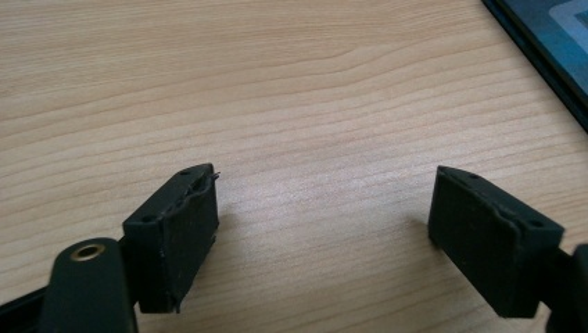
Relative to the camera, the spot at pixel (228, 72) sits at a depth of 142 mm.
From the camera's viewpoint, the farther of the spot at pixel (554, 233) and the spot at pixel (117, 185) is the spot at pixel (117, 185).
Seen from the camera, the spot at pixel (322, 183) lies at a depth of 113 mm.
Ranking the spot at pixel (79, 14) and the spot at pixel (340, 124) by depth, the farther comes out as the spot at pixel (79, 14).
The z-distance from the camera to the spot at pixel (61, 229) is 106 mm.
